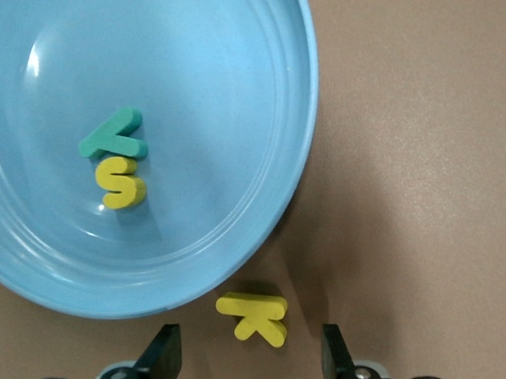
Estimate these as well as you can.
hand move to the blue plate located at <218, 74>: Left by 0.6in; up by 5.0in; forward by 0.0in
